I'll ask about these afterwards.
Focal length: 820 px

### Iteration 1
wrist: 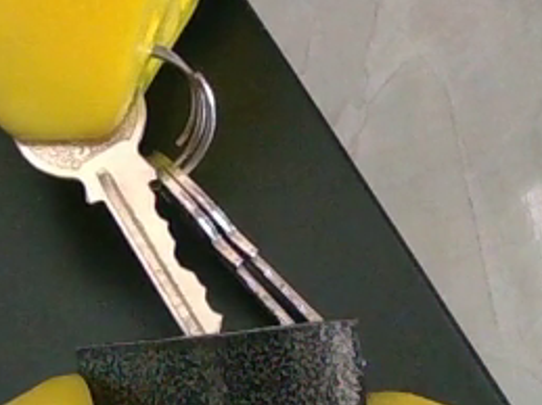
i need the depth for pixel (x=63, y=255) 11.8 centimeters
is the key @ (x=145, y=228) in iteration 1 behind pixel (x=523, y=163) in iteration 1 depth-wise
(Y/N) N

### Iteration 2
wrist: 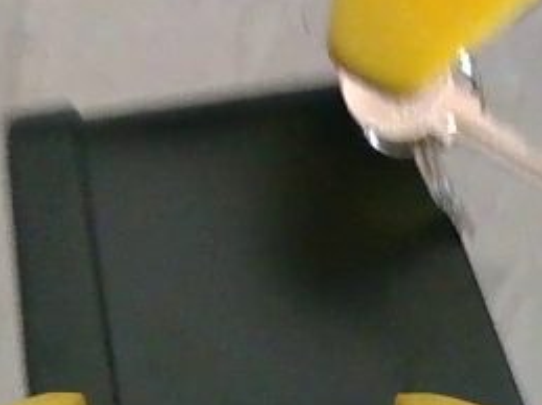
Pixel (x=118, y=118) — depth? 16.7 centimeters
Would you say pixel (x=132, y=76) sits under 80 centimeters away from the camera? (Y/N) Y
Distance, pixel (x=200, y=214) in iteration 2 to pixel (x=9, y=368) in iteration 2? 19.0 centimeters
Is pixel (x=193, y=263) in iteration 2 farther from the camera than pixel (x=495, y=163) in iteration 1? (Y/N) N
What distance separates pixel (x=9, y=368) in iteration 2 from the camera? 31.8 centimeters
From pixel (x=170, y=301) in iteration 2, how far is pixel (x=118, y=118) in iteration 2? 4.1 centimeters
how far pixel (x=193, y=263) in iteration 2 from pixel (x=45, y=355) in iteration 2 3.1 centimeters
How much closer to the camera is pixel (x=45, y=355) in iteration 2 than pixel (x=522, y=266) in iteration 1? 16.1 centimeters
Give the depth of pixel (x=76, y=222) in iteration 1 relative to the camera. 12.1 centimeters
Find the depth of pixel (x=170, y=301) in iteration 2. 15.1 centimeters
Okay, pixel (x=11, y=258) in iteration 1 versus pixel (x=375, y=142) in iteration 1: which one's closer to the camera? Pixel (x=11, y=258) in iteration 1
